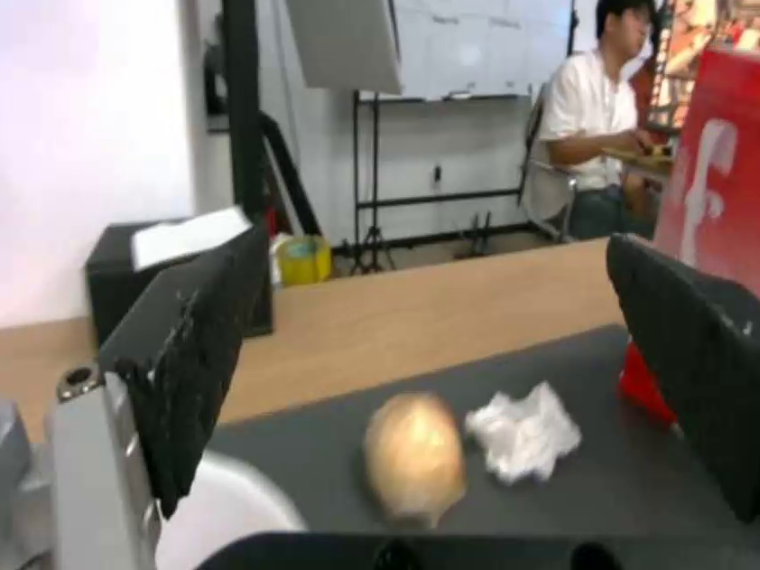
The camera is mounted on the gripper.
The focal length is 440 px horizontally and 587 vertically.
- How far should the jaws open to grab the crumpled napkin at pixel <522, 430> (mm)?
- 85 mm.
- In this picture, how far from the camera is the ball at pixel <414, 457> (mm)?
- 338 mm.
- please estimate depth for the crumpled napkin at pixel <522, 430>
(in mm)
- 393 mm.
